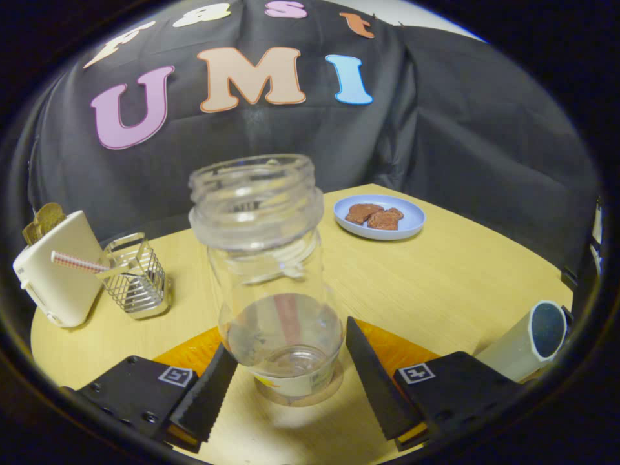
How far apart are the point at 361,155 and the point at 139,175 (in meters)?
0.735

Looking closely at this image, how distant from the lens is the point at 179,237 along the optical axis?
386 mm

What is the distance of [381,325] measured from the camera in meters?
0.217

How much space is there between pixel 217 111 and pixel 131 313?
1.889 feet

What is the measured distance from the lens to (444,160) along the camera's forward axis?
2.679 feet

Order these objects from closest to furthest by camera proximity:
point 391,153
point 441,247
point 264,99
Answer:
point 441,247
point 264,99
point 391,153

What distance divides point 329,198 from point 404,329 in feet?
1.411

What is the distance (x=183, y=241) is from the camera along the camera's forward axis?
0.377 meters

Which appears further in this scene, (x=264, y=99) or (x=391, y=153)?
(x=391, y=153)

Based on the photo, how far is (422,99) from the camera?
758 millimetres

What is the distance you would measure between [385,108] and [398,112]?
0.123 m

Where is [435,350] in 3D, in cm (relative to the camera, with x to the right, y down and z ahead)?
(14.7, 15.2, 17.4)

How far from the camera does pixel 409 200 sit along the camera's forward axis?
567 millimetres

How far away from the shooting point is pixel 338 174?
71.9 centimetres

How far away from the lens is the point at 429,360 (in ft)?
0.242

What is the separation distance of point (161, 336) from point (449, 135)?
1222mm

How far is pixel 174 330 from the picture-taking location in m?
0.196

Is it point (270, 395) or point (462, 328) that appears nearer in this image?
point (270, 395)

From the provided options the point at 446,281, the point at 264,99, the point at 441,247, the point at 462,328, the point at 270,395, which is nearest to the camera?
the point at 270,395

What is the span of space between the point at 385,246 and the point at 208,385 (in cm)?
35.3

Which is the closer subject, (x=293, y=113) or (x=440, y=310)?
(x=440, y=310)

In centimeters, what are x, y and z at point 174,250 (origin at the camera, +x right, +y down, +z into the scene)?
(-26.1, 3.7, 34.9)

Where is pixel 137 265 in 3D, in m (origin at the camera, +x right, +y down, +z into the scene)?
(-0.190, 0.040, 0.174)
